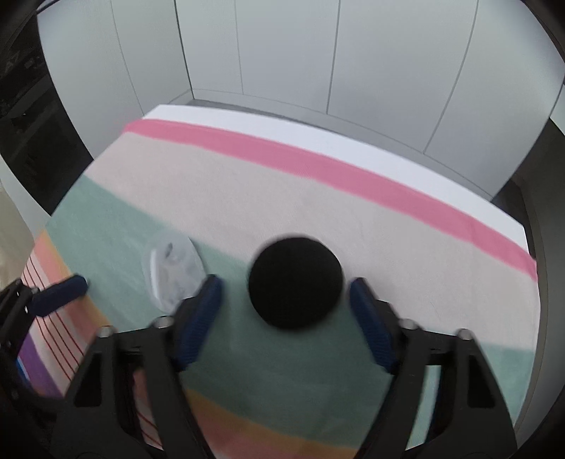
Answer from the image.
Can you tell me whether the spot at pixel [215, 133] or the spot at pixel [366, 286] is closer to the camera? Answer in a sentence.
The spot at pixel [366, 286] is closer.
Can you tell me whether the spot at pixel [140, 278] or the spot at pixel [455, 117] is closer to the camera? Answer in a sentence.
The spot at pixel [140, 278] is closer.
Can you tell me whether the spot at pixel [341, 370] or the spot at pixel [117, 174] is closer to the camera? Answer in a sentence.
The spot at pixel [341, 370] is closer.
